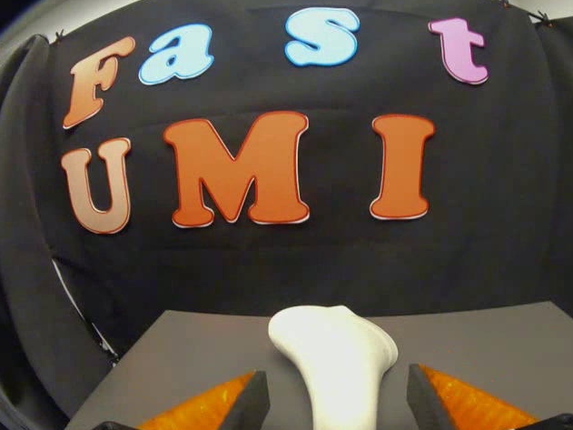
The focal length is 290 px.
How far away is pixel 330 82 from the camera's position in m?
0.713

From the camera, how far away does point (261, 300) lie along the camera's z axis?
0.801 metres

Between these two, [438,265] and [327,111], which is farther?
[438,265]

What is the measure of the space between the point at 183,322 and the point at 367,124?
2.268ft

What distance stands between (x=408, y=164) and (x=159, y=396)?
0.807 m

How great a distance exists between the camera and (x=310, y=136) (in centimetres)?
73.2

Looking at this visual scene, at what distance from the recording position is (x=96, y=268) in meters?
0.778

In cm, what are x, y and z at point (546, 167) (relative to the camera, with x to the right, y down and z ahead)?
(88.6, -23.3, 71.1)

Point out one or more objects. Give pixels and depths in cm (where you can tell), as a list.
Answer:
- cloth wall [522, 189]: 74.1 cm
- garment steamer [339, 397]
- table [531, 353]: 15.8 cm

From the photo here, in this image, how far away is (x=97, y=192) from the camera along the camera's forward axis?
0.737m

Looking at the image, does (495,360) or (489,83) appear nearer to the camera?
(495,360)

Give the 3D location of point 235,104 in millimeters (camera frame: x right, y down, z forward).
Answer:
(-144, -335, 714)

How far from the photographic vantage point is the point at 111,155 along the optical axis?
2.341 ft

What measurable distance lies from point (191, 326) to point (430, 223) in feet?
2.430

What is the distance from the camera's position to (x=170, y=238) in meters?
0.766

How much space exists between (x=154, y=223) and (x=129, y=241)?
11.1cm

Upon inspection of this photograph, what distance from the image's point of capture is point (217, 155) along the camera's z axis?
28.69 inches
